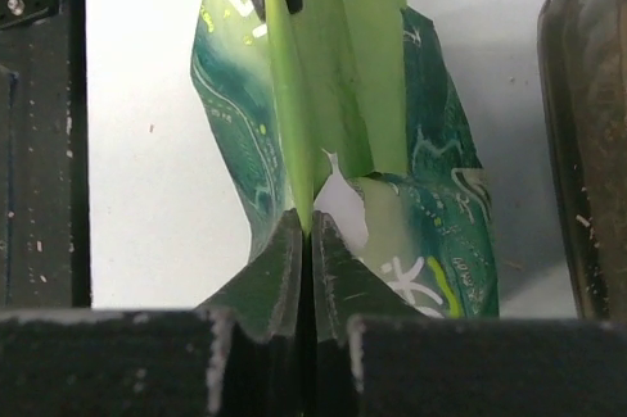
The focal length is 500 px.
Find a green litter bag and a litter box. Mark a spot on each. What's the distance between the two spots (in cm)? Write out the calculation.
Green litter bag: at (330, 103), depth ≈ 17.4 cm
Litter box: at (594, 22), depth ≈ 22.2 cm
Difference in the image plane ≈ 12.6 cm
Depth difference = 22.2 - 17.4 = 4.8 cm
Distance = √(difference in the image plane² + depth difference²) = √(12.6² + 4.8²) = 13.5 cm
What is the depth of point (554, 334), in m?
0.033
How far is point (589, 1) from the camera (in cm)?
22.9
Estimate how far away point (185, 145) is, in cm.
37.8
